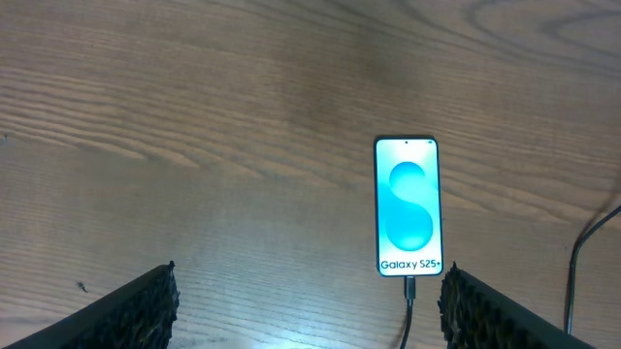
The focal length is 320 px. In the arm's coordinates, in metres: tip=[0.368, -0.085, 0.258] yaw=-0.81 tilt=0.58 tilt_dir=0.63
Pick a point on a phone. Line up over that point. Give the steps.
Phone: pixel (408, 205)
Where the gripper would land: (292, 232)
Offset right in the image ~ 0.133 m
Offset up in the image ~ 0.032 m
Image right, in the arm's axes = (cos(yaw), sin(yaw)) = (cos(-0.81), sin(-0.81)) = (0.689, -0.724)
Image up, in the arm's axes = (-sin(yaw), cos(yaw)) = (0.724, 0.689)
Move = offset right * image right + offset up * image up = 0.133 * (0.689, -0.724) + 0.032 * (0.724, 0.689) = (0.115, -0.074) m
Goal = tip + move = (0.368, -0.085) + (0.115, -0.074) = (0.483, -0.159) m
Distance to move = sqrt(0.115**2 + (-0.074)**2) = 0.137 m
Lined up before moving (within 0.02 m)? 0.137 >= 0.02, so no
